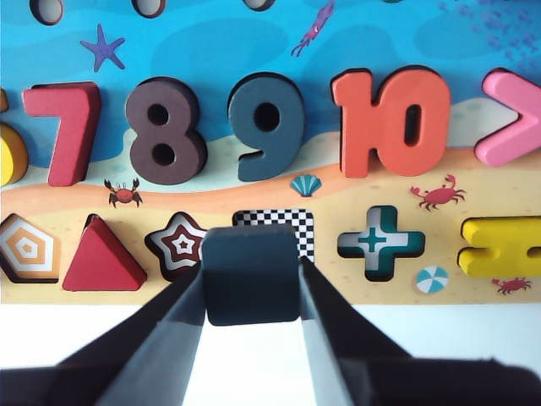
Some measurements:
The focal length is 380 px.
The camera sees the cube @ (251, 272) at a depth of 118 millimeters.
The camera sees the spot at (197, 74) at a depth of 151 millimeters.
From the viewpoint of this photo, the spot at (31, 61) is 154 millimeters away.
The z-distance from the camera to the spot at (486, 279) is 175 millimeters.
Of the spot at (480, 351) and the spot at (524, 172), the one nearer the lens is the spot at (524, 172).
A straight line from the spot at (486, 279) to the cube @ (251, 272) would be 118 millimeters long.
